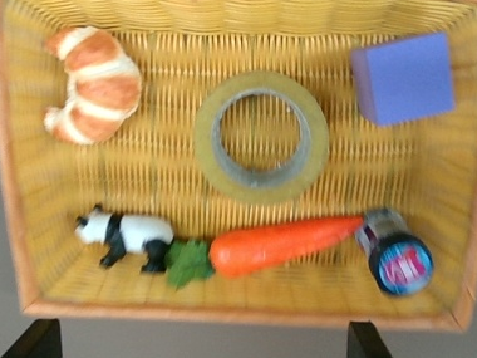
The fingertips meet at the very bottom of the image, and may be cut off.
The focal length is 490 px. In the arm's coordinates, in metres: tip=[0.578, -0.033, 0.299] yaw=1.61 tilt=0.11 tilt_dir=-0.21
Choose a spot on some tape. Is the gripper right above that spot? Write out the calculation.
Tape: pixel (279, 185)
Going straight down, the gripper lands at: (230, 182)
Error right in the image ≈ 0.041 m
Error up in the image ≈ -0.004 m
Image right, in the arm's axes = (cos(yaw), sin(yaw)) = (cos(1.61), sin(1.61)) = (-0.039, 0.999)
Image up, in the arm's axes = (-sin(yaw), cos(yaw)) = (-0.999, -0.039)
Move = error right * image right + error up * image up = 0.041 * (-0.039, 0.999) + (-0.004) * (-0.999, -0.039) = (0.002, 0.041) m
Goal = tip + move = (0.578, -0.033) + (0.002, 0.041) = (0.580, 0.008) m
Distance to move = sqrt(0.002^2 + 0.041^2) = 0.041 m
Lined up (within 0.02 m)? 0.041 >= 0.02, so no
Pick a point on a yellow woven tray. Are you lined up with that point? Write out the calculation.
Yellow woven tray: pixel (193, 32)
Going straight down, the gripper lands at: (230, 182)
Error right in the image ≈ -0.032 m
Error up in the image ≈ 0.126 m
Image right, in the arm's axes = (cos(yaw), sin(yaw)) = (cos(1.61), sin(1.61)) = (-0.039, 0.999)
Image up, in the arm's axes = (-sin(yaw), cos(yaw)) = (-0.999, -0.039)
Move = error right * image right + error up * image up = -0.032 * (-0.039, 0.999) + 0.126 * (-0.999, -0.039) = (-0.125, -0.037) m
Goal = tip + move = (0.578, -0.033) + (-0.125, -0.037) = (0.453, -0.070) m
Distance to move = sqrt((-0.125)^2 + (-0.037)^2) = 0.130 m
Lined up (within 0.02 m)? 0.130 >= 0.02, so no
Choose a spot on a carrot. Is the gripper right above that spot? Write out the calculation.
Carrot: pixel (240, 251)
Going straight down, the gripper lands at: (230, 182)
Error right in the image ≈ 0.006 m
Error up in the image ≈ -0.069 m
Image right, in the arm's axes = (cos(yaw), sin(yaw)) = (cos(1.61), sin(1.61)) = (-0.039, 0.999)
Image up, in the arm's axes = (-sin(yaw), cos(yaw)) = (-0.999, -0.039)
Move = error right * image right + error up * image up = 0.006 * (-0.039, 0.999) + (-0.069) * (-0.999, -0.039) = (0.069, 0.009) m
Goal = tip + move = (0.578, -0.033) + (0.069, 0.009) = (0.647, -0.024) m
Distance to move = sqrt(0.069^2 + 0.009^2) = 0.070 m
Lined up (within 0.02 m)? 0.070 >= 0.02, so no
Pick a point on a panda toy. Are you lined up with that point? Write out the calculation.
Panda toy: pixel (148, 235)
Going straight down, the gripper lands at: (230, 182)
Error right in the image ≈ -0.075 m
Error up in the image ≈ -0.052 m
Image right, in the arm's axes = (cos(yaw), sin(yaw)) = (cos(1.61), sin(1.61)) = (-0.039, 0.999)
Image up, in the arm's axes = (-sin(yaw), cos(yaw)) = (-0.999, -0.039)
Move = error right * image right + error up * image up = -0.075 * (-0.039, 0.999) + (-0.052) * (-0.999, -0.039) = (0.055, -0.073) m
Goal = tip + move = (0.578, -0.033) + (0.055, -0.073) = (0.633, -0.106) m
Distance to move = sqrt(0.055^2 + (-0.073)^2) = 0.091 m
Lined up (within 0.02 m)? 0.091 >= 0.02, so no
